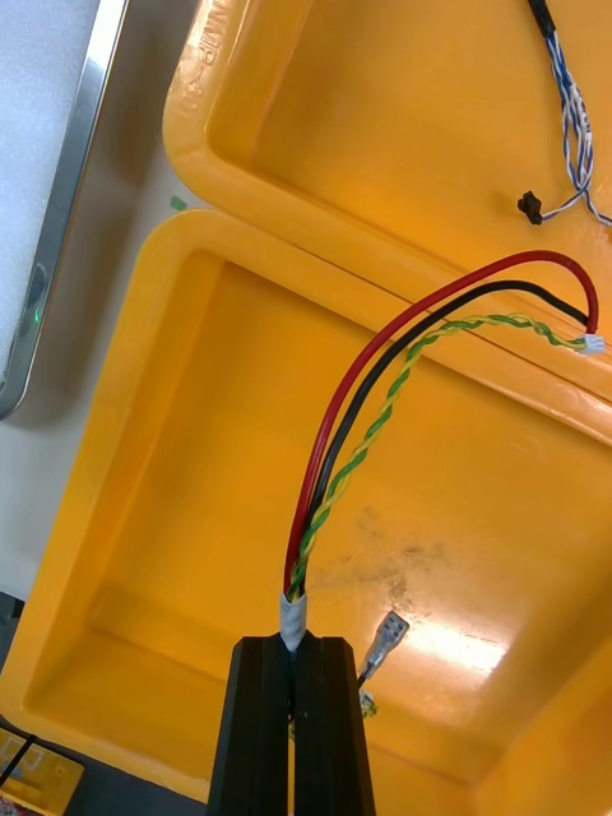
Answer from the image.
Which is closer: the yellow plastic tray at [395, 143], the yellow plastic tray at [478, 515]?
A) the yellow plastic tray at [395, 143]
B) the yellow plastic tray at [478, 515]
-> A)
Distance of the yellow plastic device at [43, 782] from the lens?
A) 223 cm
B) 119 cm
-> B)
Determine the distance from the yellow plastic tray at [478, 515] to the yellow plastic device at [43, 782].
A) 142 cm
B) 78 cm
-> A)
